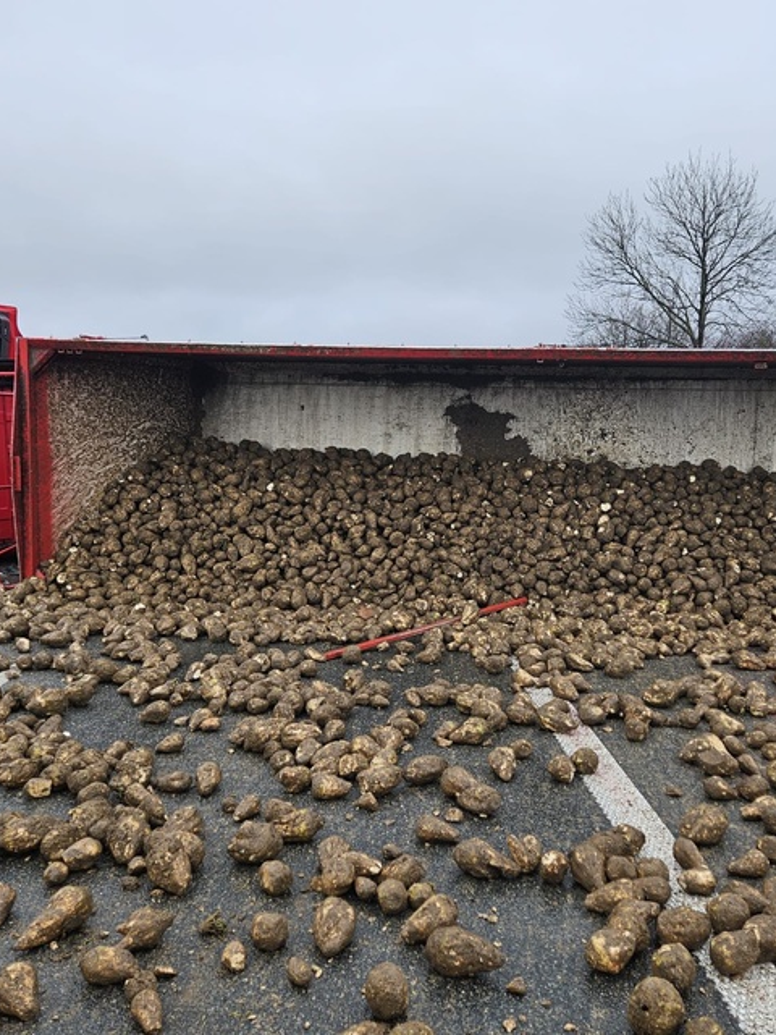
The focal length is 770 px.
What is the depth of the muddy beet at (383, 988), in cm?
190.2
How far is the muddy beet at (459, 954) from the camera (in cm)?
203.5
